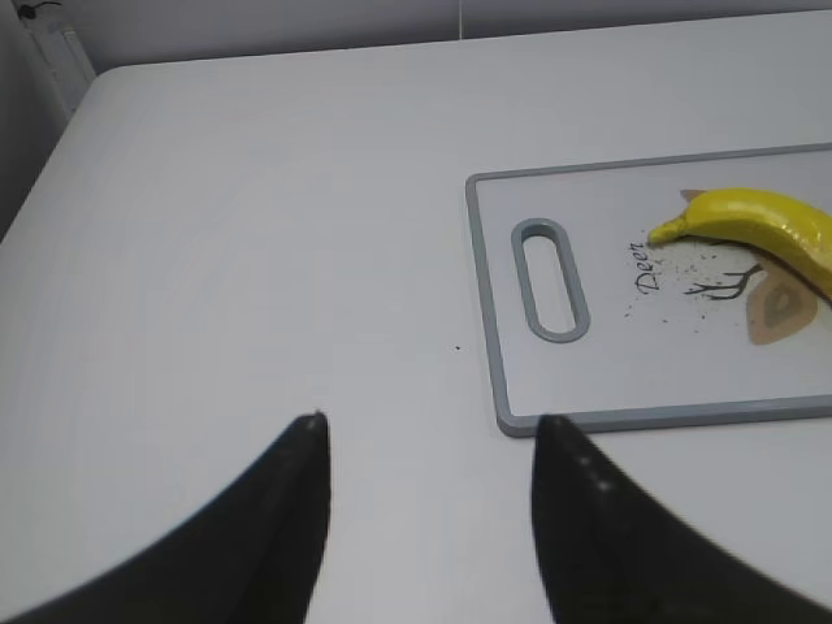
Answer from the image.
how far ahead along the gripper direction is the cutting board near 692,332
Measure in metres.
The approach-axis offset between the TCP and the cutting board near 692,332 is 0.263 m.

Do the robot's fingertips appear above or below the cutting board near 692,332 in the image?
In the image, the robot's fingertips are below the cutting board near 692,332.

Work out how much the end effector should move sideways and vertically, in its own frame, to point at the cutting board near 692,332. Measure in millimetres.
Aligning the claw with the cutting board near 692,332 in the gripper's own frame takes 165 mm right and 89 mm down.

